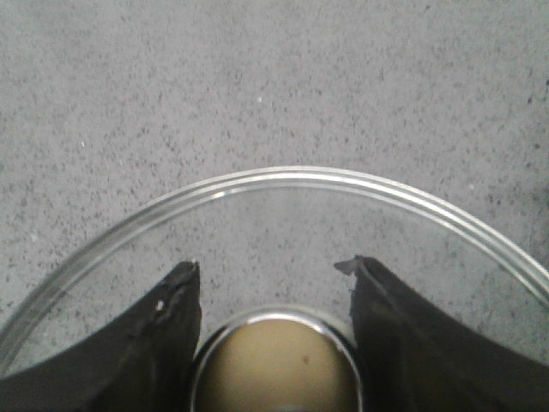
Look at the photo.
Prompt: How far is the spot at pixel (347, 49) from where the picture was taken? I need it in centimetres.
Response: That's 31.4 centimetres.

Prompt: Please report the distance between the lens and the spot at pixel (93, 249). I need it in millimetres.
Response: The spot at pixel (93, 249) sits about 208 millimetres away.

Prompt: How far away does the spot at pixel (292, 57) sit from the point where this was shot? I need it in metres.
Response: That's 0.312 metres.

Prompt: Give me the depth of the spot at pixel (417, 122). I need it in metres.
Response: Depth: 0.256 metres.

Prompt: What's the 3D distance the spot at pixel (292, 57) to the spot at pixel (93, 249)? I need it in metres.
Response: The distance is about 0.193 metres.

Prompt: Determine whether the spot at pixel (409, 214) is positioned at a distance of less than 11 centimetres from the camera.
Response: no

